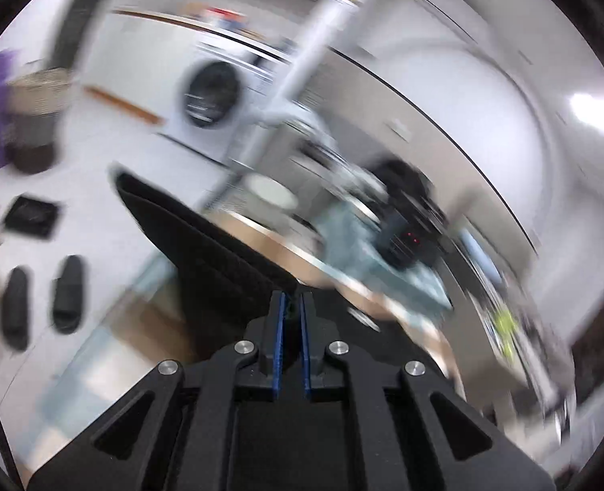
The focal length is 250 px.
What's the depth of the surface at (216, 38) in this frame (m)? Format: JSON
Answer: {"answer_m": 1.32}
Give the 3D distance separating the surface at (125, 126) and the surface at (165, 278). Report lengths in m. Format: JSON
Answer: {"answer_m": 2.15}
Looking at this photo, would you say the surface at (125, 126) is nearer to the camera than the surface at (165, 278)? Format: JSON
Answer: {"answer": false}
